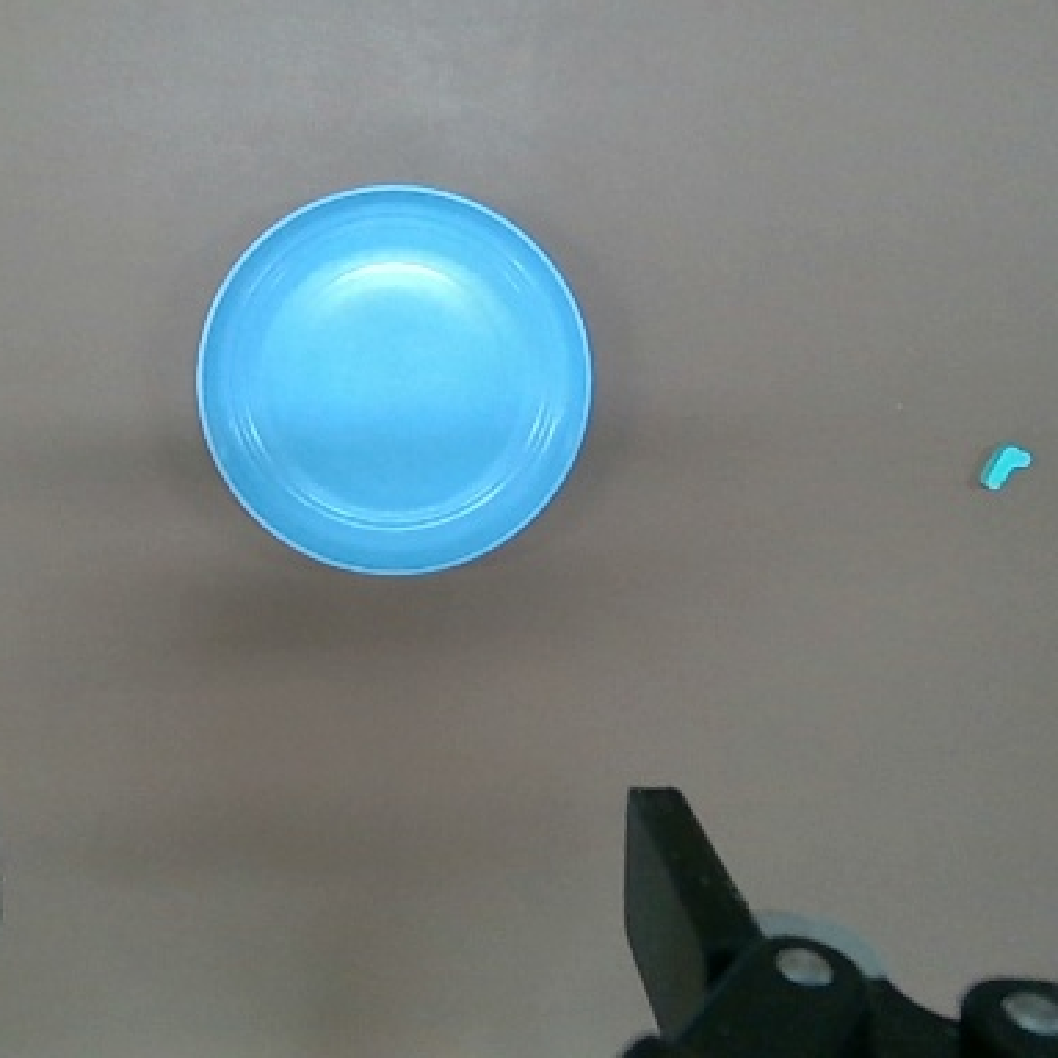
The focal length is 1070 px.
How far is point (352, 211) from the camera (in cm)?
53.3
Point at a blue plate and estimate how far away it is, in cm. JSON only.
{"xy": [393, 374], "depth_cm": 55.6}
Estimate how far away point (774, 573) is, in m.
0.581
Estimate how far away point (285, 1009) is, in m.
0.624
